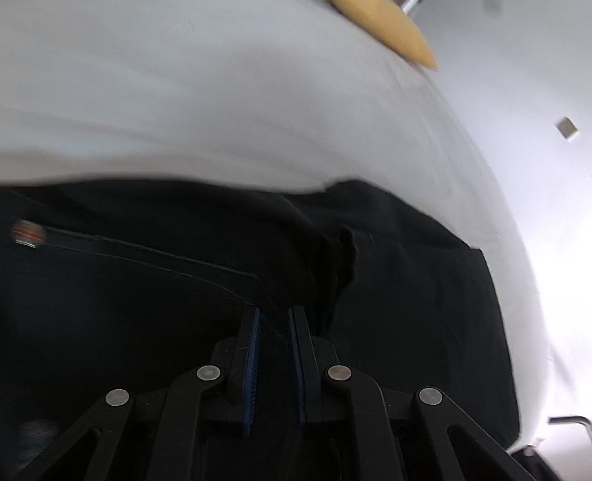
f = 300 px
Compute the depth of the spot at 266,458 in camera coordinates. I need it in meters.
0.117 meters
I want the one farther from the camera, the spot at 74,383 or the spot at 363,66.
The spot at 363,66
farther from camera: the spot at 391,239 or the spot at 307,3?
The spot at 307,3
